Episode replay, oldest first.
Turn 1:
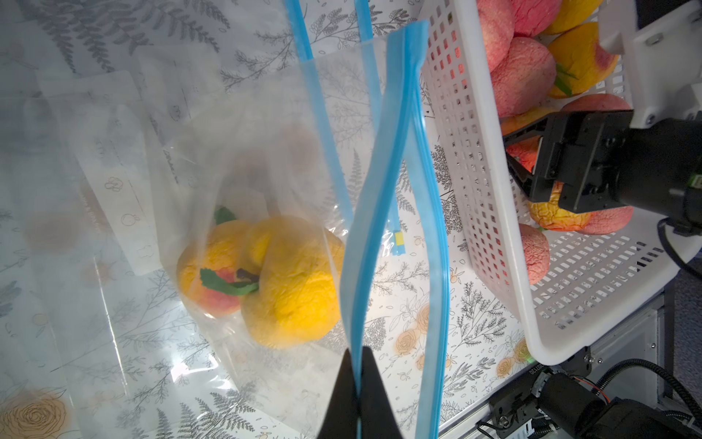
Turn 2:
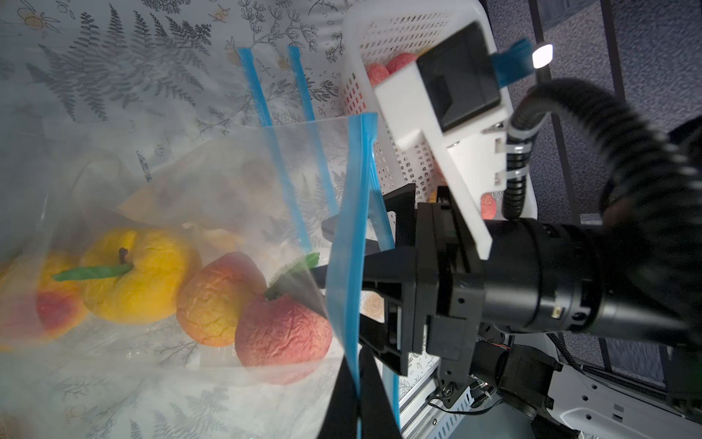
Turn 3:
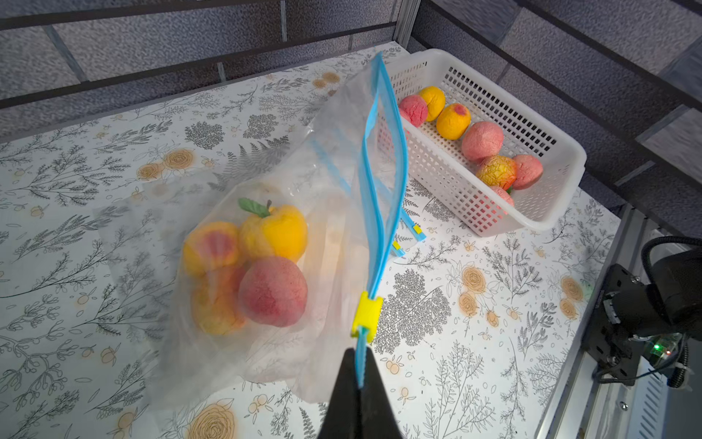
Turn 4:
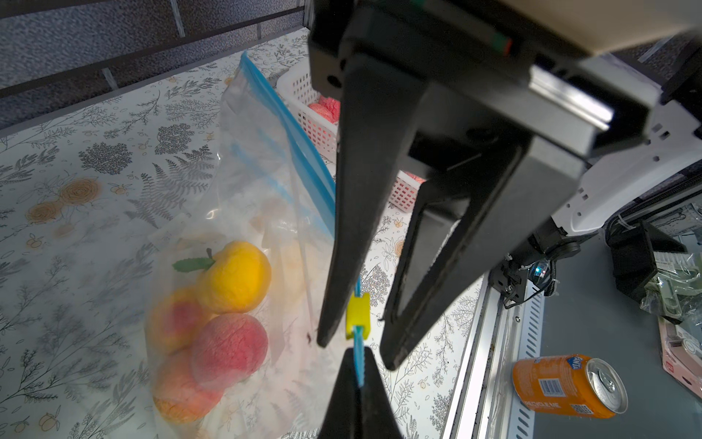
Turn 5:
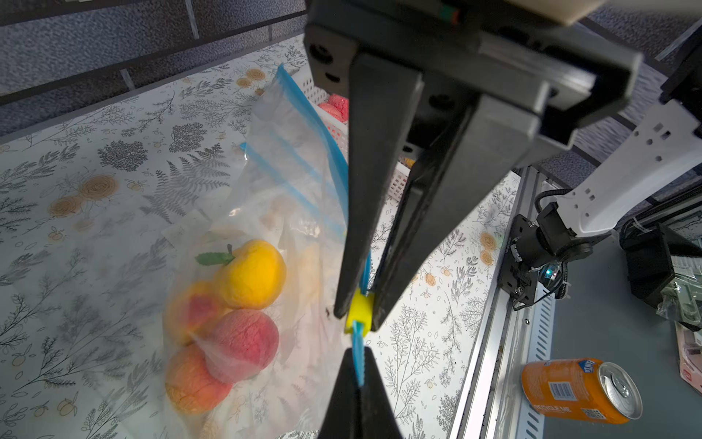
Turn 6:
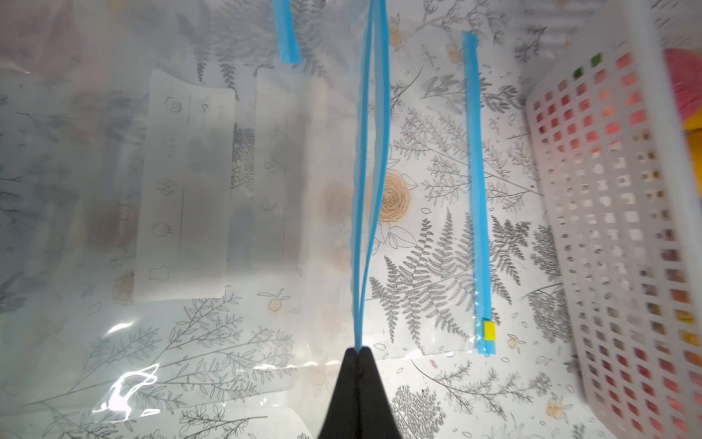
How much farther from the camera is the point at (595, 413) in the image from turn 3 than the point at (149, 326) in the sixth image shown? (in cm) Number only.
15.9
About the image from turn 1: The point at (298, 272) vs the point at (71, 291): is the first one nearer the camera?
Yep
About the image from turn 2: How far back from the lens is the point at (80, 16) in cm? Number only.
22.4
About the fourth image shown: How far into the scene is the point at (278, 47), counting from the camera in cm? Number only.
63.1
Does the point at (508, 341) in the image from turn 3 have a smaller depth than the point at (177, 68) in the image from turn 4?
Yep
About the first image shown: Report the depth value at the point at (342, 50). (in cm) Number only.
22.4
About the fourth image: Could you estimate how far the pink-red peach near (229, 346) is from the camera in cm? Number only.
23.4
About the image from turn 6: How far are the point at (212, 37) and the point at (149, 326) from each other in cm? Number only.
19.3
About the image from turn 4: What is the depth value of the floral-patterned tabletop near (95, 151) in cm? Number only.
36.7
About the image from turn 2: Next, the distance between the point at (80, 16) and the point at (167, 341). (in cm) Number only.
29.6
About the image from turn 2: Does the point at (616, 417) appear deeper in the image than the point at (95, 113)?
Yep
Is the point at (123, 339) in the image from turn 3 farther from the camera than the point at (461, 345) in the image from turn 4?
Nope
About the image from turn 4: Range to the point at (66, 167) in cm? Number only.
34.4
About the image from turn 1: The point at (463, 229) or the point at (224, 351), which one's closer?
point at (224, 351)
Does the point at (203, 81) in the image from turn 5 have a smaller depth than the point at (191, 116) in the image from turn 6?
Nope
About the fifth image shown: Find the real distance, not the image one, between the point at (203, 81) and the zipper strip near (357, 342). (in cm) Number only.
59.7
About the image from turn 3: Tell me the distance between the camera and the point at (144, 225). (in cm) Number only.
31.9
